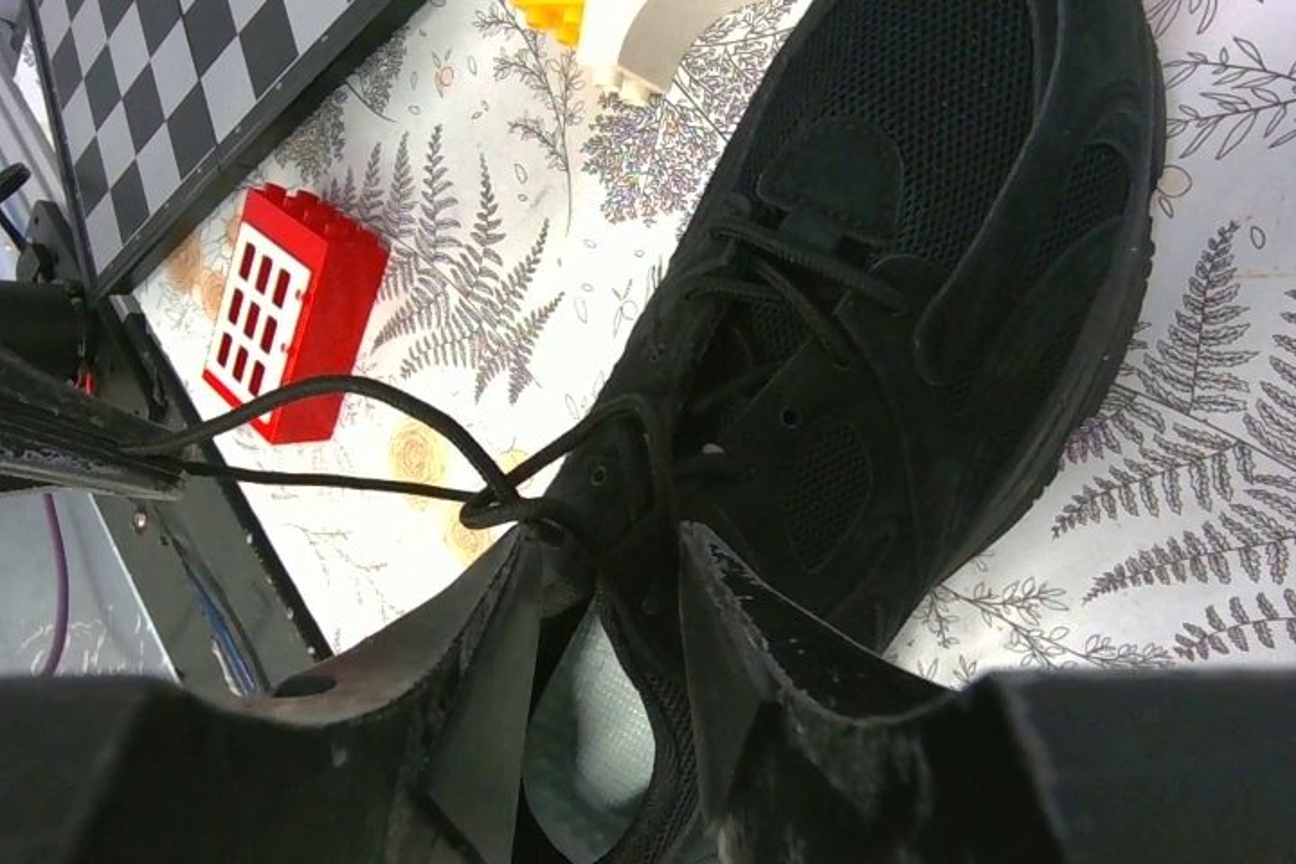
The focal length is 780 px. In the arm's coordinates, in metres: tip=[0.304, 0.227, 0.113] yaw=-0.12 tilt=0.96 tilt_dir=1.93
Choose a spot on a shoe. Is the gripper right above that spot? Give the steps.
Shoe: at (866, 368)
Where the gripper would land: (645, 526)
Error right in the image ≈ 0.037 m
Error up in the image ≈ 0.032 m
Image right, in the arm's axes = (cos(yaw), sin(yaw)) = (cos(-0.12), sin(-0.12)) = (0.993, -0.120)
Image up, in the arm's axes = (-sin(yaw), cos(yaw)) = (0.120, 0.993)
Move = error right × image right + error up × image up = 0.037 × (0.993, -0.120) + 0.032 × (0.120, 0.993) = (0.041, 0.027) m
New position = tip + move = (0.304, 0.227) + (0.041, 0.027) = (0.345, 0.254) m
Length of the move = √(0.041² + 0.027²) = 0.049 m
Lined up (within 0.02 m)? 0.049 ≥ 0.02, so no
